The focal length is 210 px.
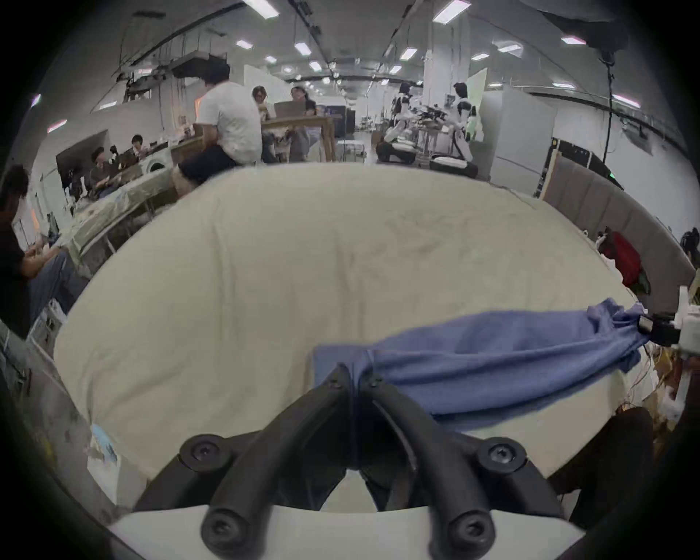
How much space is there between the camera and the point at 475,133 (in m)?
2.42

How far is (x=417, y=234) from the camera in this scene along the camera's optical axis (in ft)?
1.33

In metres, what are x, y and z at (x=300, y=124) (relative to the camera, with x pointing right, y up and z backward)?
(-0.408, 1.285, -1.359)

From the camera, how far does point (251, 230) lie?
15.83 inches

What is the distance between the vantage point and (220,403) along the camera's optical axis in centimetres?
15.5

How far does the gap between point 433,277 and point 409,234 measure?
0.13 m

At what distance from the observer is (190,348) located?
19.5cm

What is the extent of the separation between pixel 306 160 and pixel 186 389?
8.044ft

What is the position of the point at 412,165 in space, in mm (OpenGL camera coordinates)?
(1097, 2036, -3200)

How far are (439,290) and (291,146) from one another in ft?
8.04

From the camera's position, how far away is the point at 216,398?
158 mm

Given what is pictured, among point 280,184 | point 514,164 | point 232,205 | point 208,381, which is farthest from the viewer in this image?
point 514,164

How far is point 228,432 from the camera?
0.14m

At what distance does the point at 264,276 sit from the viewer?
0.30 meters

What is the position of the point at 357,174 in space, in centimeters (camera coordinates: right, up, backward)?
(2.9, 42.5, -76.1)

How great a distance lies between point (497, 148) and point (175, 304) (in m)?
3.63

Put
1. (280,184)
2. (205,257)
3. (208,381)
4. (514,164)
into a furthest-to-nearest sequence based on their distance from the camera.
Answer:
(514,164) → (280,184) → (205,257) → (208,381)

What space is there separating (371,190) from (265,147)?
2216 millimetres

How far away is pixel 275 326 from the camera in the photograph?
23.1 cm

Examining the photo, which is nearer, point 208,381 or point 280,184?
point 208,381

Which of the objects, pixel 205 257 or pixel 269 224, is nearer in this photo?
pixel 205 257

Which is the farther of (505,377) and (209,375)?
(209,375)

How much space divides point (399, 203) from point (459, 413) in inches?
20.06
